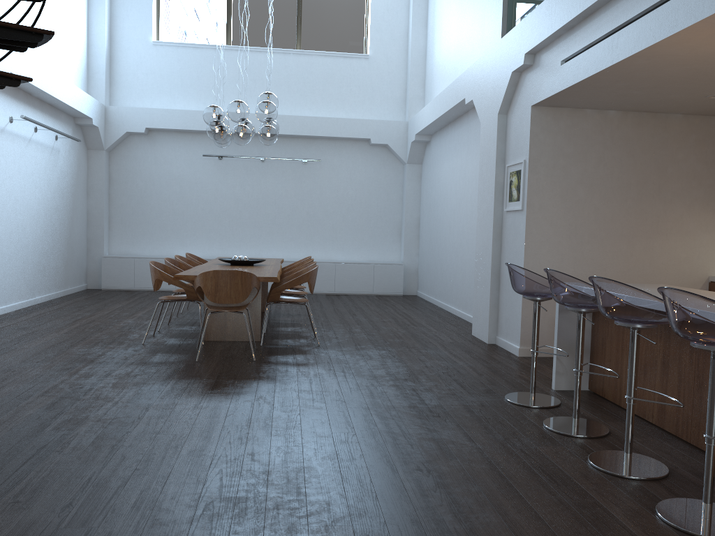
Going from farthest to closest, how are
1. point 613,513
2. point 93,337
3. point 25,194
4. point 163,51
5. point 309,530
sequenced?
1. point 163,51
2. point 25,194
3. point 93,337
4. point 613,513
5. point 309,530

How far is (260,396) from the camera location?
4.48 m

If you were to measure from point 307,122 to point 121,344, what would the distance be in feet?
21.8

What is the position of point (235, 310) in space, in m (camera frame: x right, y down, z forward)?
(-1.12, 0.40, 5.71)

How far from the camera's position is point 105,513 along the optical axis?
8.51 ft

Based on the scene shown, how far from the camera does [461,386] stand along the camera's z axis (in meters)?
4.93

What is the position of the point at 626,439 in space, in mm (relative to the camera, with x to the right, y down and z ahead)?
(1437, 915, 3306)

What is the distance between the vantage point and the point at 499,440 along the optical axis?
145 inches

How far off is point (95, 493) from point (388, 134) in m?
9.91

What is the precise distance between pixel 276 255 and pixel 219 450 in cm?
883

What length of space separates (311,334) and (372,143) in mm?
5694

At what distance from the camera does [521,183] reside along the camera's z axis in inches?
246

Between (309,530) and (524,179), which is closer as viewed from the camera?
(309,530)

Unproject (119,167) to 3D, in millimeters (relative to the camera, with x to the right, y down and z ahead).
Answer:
(-4466, -1882, 11633)

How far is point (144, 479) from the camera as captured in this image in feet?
9.66

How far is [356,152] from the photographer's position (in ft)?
39.7

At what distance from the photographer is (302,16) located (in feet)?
39.9

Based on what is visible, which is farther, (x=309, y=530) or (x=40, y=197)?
(x=40, y=197)

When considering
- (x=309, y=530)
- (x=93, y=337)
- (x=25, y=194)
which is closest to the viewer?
(x=309, y=530)

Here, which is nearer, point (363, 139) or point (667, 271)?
point (667, 271)

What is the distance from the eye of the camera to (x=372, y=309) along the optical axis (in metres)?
9.67

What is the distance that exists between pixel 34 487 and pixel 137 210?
31.3 ft

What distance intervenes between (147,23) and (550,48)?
8.54 m
